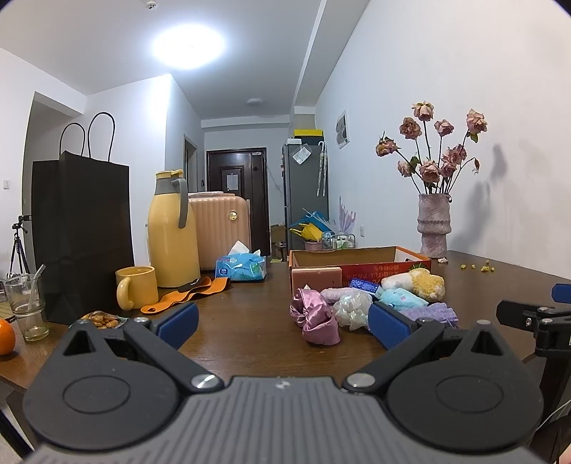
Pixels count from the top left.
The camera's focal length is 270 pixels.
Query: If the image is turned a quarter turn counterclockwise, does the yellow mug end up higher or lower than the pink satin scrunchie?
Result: lower
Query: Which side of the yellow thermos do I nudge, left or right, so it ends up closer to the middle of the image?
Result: left
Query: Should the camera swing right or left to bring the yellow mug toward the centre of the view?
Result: left
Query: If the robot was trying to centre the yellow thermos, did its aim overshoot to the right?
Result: yes
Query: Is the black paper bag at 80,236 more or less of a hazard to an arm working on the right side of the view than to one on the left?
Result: less
